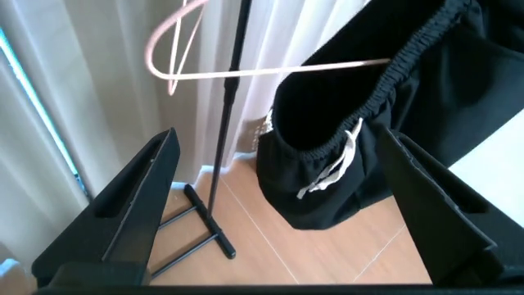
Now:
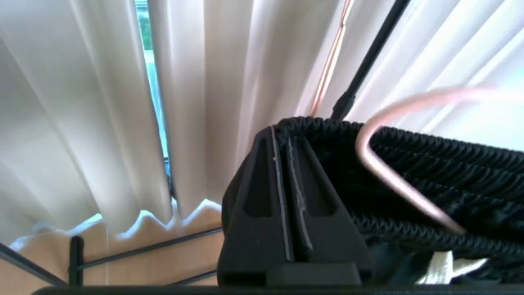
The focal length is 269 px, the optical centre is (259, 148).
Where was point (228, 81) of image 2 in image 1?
[117, 76]
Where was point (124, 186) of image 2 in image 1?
[30, 214]
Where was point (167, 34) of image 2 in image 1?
[25, 35]
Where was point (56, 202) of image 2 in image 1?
out of view
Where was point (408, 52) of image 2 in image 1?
[285, 21]
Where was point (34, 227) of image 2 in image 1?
out of view
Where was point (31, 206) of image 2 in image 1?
out of view
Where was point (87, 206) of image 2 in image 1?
out of view
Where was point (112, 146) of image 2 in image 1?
out of view
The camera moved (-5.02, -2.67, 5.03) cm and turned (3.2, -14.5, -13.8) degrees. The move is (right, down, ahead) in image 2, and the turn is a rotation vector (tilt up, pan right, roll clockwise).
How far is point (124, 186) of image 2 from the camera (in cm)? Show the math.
In image 1: (30, 214)
Lens distortion: small
With the camera's turn undone = (30, 214) rotated by (-3.2, 14.5, 13.8) degrees = (118, 177)
Parallax in y = 177 - 186 = -9 px, too small to triangulate
Estimated depth ≈ 95.5 cm
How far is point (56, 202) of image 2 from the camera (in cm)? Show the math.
In image 1: out of view, so can't triangulate
Estimated depth ≈ 87.6 cm
